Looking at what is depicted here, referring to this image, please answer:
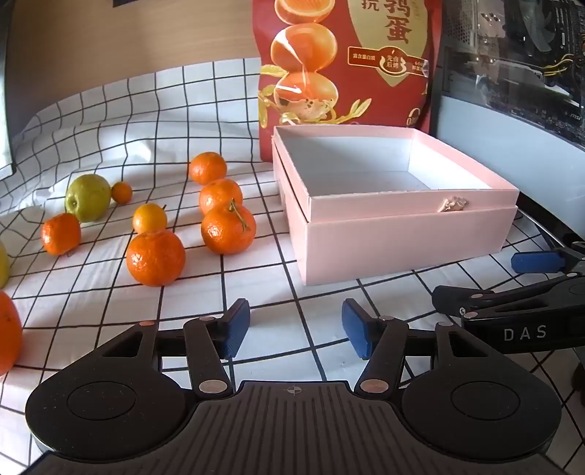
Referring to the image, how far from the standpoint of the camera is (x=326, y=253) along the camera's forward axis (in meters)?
0.17

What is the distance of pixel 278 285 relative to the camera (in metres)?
0.19

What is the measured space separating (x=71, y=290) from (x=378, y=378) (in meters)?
0.24

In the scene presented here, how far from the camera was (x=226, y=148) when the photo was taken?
14.58 inches

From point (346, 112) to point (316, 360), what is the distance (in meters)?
0.29

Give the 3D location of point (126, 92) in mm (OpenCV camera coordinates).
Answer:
(-263, -235, 328)

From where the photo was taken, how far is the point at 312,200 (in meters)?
0.15

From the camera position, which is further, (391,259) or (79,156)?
(79,156)

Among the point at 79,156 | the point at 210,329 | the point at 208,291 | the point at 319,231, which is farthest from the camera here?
the point at 79,156

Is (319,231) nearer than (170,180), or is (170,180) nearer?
(319,231)

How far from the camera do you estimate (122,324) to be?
15.5cm

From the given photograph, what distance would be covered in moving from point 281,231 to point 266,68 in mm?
240

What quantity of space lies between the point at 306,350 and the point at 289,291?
0.05m

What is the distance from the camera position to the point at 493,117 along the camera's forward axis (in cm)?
25.3

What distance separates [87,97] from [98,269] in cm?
32.7

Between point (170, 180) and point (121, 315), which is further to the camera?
point (170, 180)

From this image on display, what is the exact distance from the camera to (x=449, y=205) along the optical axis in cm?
16.7

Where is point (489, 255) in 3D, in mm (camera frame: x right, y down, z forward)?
(185, 14, 208)

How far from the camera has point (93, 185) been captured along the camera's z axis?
0.805 ft

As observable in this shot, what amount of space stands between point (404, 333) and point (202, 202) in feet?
0.70

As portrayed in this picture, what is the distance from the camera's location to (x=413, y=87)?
0.30 metres

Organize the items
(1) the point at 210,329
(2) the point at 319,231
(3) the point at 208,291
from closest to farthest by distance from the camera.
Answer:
(1) the point at 210,329 < (2) the point at 319,231 < (3) the point at 208,291

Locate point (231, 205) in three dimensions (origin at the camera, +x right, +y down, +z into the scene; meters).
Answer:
(-0.047, -0.027, 0.205)
